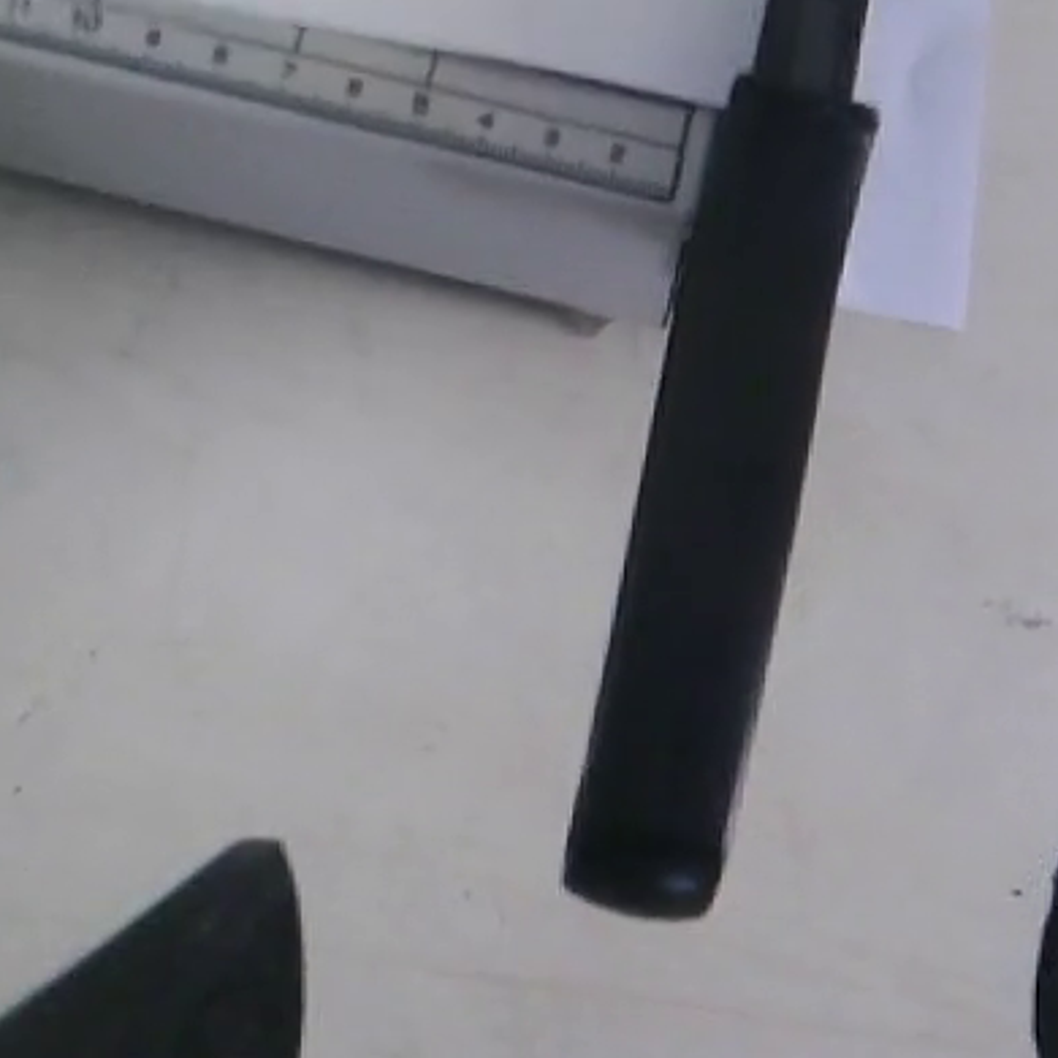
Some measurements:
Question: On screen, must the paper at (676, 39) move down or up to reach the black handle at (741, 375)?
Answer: down

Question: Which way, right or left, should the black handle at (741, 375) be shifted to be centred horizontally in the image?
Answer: left

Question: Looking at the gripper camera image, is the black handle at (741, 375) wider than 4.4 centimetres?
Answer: no

